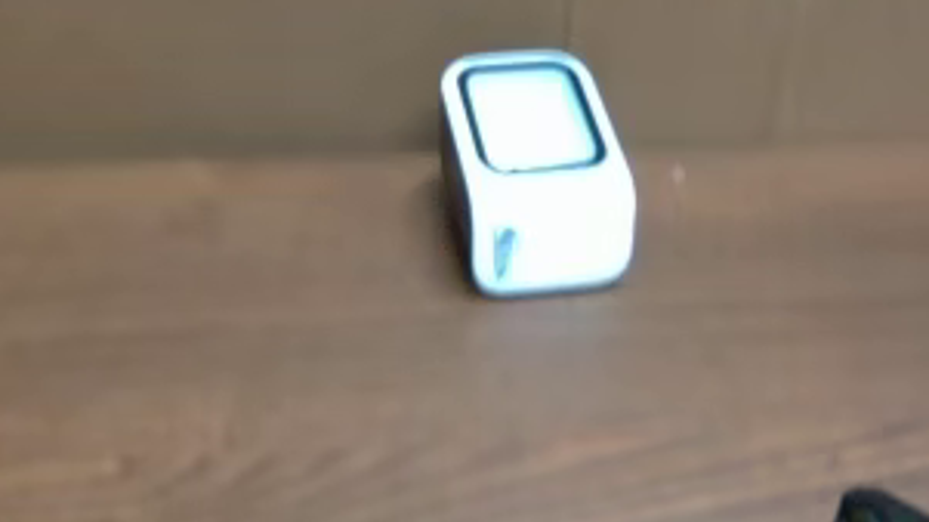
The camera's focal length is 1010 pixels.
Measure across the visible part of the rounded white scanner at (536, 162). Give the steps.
Real size ≈ 14.4 cm
Endpoints: (525, 49), (549, 292)
Apparent size = sqrt((549 - 525)^2 + (292 - 49)^2) = 244 px
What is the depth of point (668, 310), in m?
0.544
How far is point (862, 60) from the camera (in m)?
0.660
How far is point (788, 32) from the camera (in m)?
0.649
